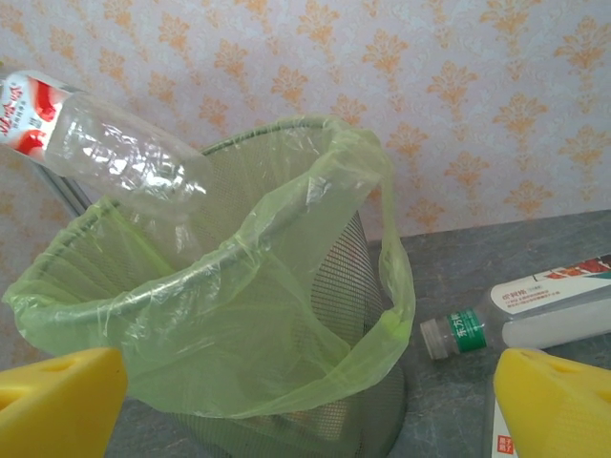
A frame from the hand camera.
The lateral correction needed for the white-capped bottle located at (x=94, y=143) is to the left.
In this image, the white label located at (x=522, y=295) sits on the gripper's right.
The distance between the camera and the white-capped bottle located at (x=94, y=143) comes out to 10 inches.
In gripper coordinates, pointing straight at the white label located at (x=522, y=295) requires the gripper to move down.
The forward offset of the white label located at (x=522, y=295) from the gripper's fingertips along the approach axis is 9 inches.
